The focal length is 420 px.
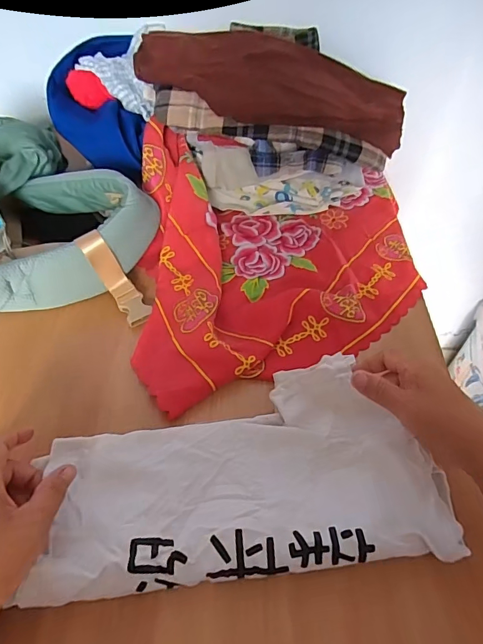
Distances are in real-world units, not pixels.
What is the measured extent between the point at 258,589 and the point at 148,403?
7.60 inches

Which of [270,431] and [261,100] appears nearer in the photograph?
[270,431]

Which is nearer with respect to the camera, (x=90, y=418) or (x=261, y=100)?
(x=90, y=418)

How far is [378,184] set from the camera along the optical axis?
2.363ft

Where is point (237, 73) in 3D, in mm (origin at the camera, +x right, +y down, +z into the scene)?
(-5, -318, 540)

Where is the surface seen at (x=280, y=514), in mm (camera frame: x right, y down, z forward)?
(31, 154, 338)

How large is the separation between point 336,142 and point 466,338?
0.91 m

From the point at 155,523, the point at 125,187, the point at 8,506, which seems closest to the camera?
the point at 8,506

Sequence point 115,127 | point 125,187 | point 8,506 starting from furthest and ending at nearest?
point 115,127, point 125,187, point 8,506

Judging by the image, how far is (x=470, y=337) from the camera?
3.957ft

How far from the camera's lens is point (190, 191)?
0.56m

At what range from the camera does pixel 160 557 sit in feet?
1.03

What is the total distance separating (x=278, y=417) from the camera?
0.40 m

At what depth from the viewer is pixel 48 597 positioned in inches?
11.90

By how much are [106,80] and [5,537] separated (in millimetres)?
600

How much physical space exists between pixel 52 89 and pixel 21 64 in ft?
1.06

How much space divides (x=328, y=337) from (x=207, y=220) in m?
0.22

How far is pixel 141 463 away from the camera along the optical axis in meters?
0.36

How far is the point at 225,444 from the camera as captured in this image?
0.38 meters

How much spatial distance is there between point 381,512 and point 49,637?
0.863 feet

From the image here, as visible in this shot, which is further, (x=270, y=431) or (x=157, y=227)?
(x=157, y=227)

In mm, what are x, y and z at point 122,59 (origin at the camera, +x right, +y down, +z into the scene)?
(-183, -403, 649)

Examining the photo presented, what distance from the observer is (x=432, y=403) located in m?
0.35
